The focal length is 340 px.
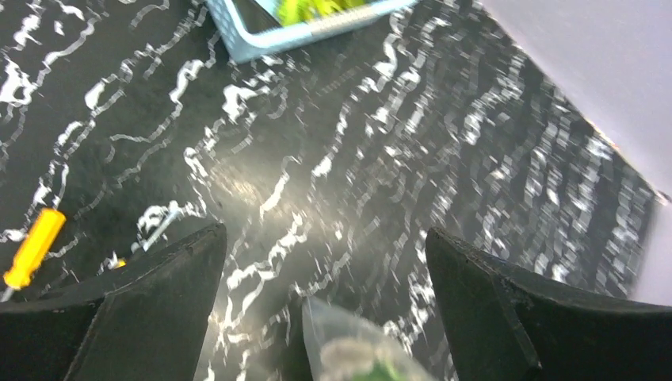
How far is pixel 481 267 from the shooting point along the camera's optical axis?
97 mm

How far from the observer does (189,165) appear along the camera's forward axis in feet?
1.156

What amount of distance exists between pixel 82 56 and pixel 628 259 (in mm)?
954

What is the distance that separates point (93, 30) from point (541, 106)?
2.111 feet

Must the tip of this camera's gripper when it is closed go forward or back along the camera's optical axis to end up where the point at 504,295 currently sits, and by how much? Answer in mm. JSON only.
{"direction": "back", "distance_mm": 66}

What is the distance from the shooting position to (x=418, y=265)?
471 millimetres

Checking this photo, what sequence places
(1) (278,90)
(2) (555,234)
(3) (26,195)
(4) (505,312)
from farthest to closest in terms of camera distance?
(2) (555,234), (1) (278,90), (3) (26,195), (4) (505,312)

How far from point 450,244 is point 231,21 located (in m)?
0.288

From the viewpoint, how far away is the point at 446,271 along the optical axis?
4.90 inches

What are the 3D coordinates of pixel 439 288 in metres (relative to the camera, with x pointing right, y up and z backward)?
(0.043, -0.037, -0.133)

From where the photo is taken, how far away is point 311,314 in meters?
0.379

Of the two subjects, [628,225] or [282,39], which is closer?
[282,39]

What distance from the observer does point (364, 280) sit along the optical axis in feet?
1.430

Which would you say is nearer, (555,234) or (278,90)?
(278,90)

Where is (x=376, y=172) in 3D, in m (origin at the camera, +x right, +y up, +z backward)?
(0.061, 0.027, -0.445)

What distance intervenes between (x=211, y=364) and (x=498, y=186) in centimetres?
46.9

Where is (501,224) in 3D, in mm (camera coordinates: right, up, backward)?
(271, -48, -539)

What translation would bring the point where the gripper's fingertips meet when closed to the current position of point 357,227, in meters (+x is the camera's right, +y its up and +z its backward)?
(0.038, -0.024, -0.283)

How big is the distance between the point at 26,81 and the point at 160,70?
109 millimetres

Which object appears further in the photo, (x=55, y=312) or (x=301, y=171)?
(x=301, y=171)

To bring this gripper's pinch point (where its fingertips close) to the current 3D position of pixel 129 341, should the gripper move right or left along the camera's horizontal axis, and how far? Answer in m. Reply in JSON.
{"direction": "left", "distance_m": 0.044}

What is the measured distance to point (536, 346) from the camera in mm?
71

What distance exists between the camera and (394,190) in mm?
456

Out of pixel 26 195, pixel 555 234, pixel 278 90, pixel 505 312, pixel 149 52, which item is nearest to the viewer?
pixel 505 312

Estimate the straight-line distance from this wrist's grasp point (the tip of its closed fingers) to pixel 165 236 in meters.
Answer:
0.254

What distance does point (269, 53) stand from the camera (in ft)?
1.263

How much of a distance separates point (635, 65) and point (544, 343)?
64.7cm
